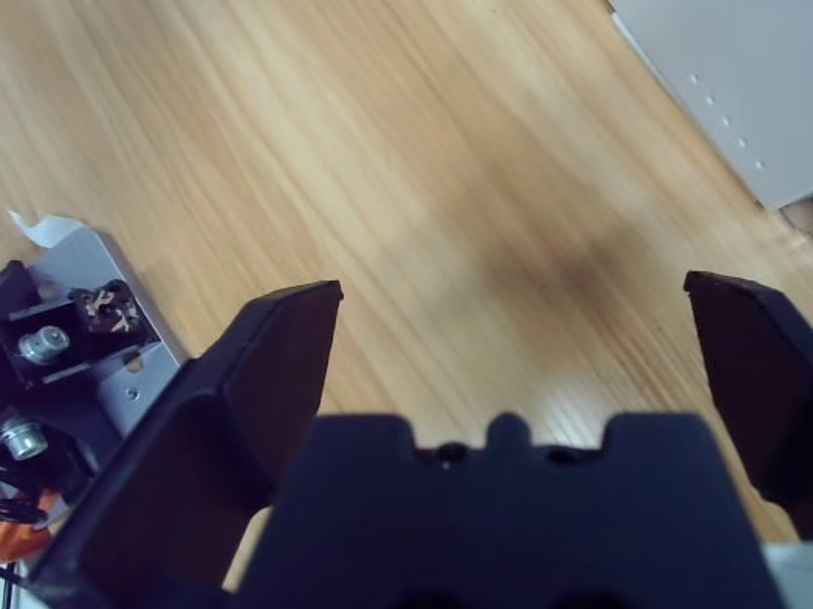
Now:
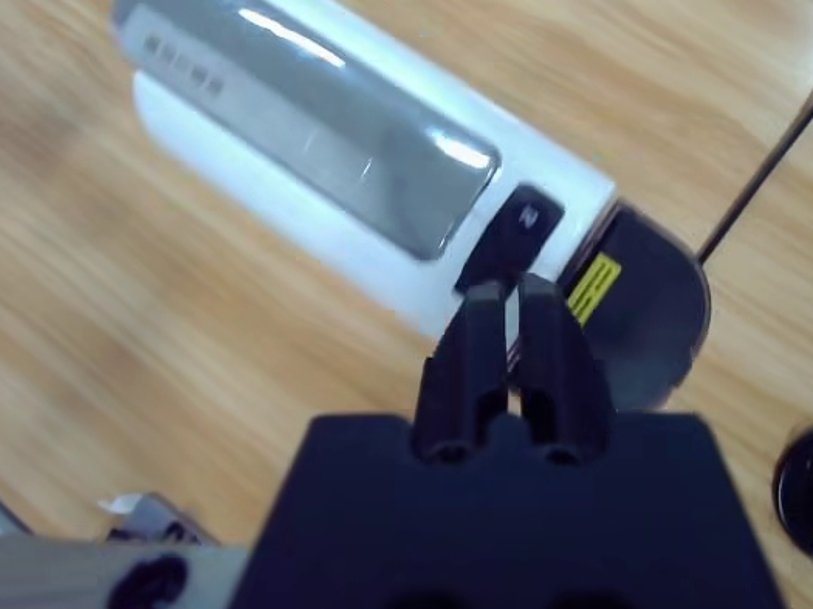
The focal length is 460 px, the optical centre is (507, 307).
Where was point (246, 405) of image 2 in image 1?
[311, 145]
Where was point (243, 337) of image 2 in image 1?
[346, 37]
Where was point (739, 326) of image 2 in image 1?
out of view
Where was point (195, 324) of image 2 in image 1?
out of view
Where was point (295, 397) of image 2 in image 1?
[395, 159]
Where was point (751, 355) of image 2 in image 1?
out of view
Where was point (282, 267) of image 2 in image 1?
out of view
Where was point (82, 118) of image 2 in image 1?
out of view
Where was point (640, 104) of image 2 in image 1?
out of view
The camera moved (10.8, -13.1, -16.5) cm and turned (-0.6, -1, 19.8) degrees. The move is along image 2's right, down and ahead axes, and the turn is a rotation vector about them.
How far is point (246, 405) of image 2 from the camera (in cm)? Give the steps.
Match in image 1: (311, 145)
Lens distortion: small
Corrected for the turn = (311, 145) rotated by (0.6, 1, -19.8) degrees = (276, 215)
Parallax in y = 215 - 405 = -190 px
Pixels from centre = 215 - 307 = -92 px
Depth = (focal length · move down - pixels from centre · move ahead) / parallax = (460 · (-13.1) - (-92) · (-16.5)) / (-190) = (-6026 - 1518) / (-190) = -7544 / (-190) = 39.7 cm
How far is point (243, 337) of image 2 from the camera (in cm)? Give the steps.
Match in image 1: (346, 37)
Lens distortion: small
Corrected for the turn = (346, 37) rotated by (0.6, 1, -19.8) degrees = (272, 102)
Parallax in y = 102 - 337 = -235 px
Pixels from centre = 102 - 307 = -205 px
Depth = (focal length · move down - pixels from centre · move ahead) / parallax = (460 · (-13.1) - (-205) · (-16.5)) / (-235) = (-6026 - 3382.5) / (-235) = -9408.5 / (-235) = 40.0 cm
